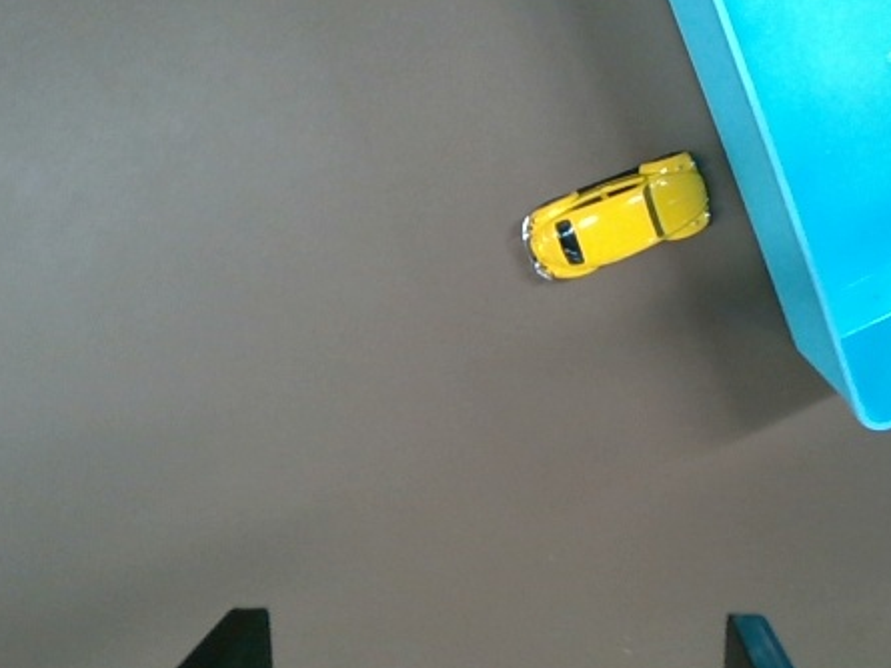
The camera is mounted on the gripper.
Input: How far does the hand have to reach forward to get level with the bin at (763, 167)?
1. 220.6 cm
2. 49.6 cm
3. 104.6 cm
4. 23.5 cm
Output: 4
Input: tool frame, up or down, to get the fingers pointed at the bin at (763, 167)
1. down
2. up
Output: 2
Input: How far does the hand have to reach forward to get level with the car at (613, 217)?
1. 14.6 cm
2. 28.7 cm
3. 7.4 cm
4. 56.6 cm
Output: 2
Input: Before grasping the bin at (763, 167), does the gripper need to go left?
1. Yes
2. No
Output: 2
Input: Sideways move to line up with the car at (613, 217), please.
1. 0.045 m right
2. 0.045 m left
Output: 1
